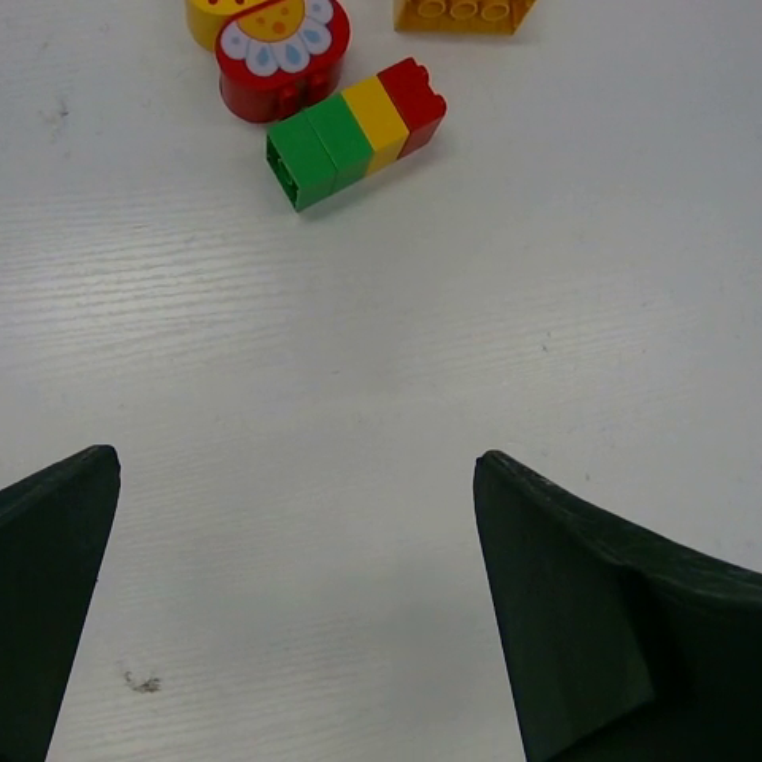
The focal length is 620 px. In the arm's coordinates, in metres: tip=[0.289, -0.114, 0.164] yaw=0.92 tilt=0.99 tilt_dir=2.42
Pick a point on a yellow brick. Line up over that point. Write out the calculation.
Yellow brick: at (375, 111)
Where the gripper would land: (268, 459)
Error right in the picture ≈ 0.045 m
Error up in the picture ≈ 0.156 m
Picture right, in the arm's axes = (cos(yaw), sin(yaw)) = (cos(0.92), sin(0.92)) = (0.606, 0.796)
Picture up, in the arm's axes = (-sin(yaw), cos(yaw)) = (-0.796, 0.606)
Move = error right * picture right + error up * picture up = 0.045 * (0.606, 0.796) + 0.156 * (-0.796, 0.606) = (-0.097, 0.130) m
New position = tip + move = (0.289, -0.114) + (-0.097, 0.130) = (0.192, 0.016) m
Distance to move = sqrt((-0.097)^2 + 0.130^2) = 0.162 m
Lined up before the move (within 0.02 m)? 0.162 >= 0.02, so no
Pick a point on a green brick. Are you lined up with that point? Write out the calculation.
Green brick: at (300, 162)
Where the gripper would land: (268, 459)
Error right in the picture ≈ 0.011 m
Error up in the picture ≈ 0.130 m
Picture right, in the arm's axes = (cos(yaw), sin(yaw)) = (cos(0.92), sin(0.92)) = (0.606, 0.796)
Picture up, in the arm's axes = (-sin(yaw), cos(yaw)) = (-0.796, 0.606)
Move = error right * picture right + error up * picture up = 0.011 * (0.606, 0.796) + 0.130 * (-0.796, 0.606) = (-0.097, 0.088) m
New position = tip + move = (0.289, -0.114) + (-0.097, 0.088) = (0.192, -0.026) m
Distance to move = sqrt((-0.097)^2 + 0.088^2) = 0.131 m
Lined up (within 0.02 m)? 0.131 >= 0.02, so no
